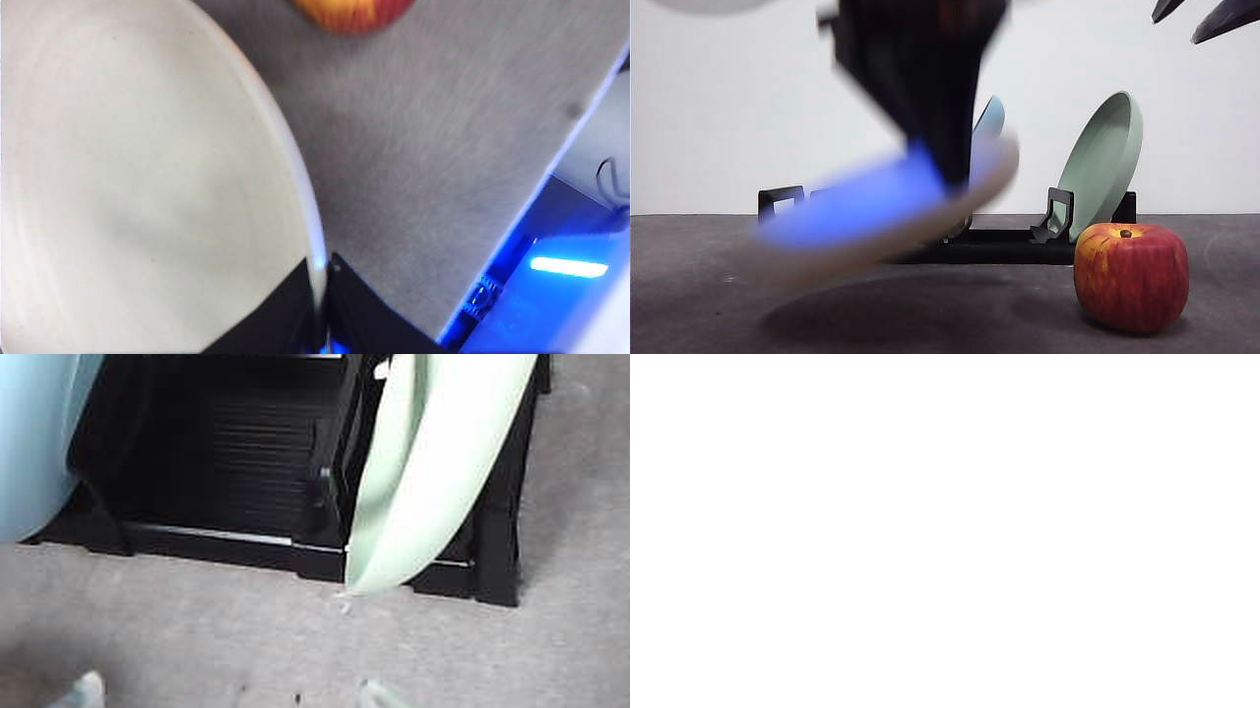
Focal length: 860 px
**Along the line the hand is pointing, how far ahead of the fingertips does the plate rack at [234, 446] lie, in cm?**
30.0 centimeters in the pointing direction.

**What left-right shift would put the TCP in line with the plate rack at [234, 446], in cm?**
For the plate rack at [234, 446]: 0.3 centimeters right.

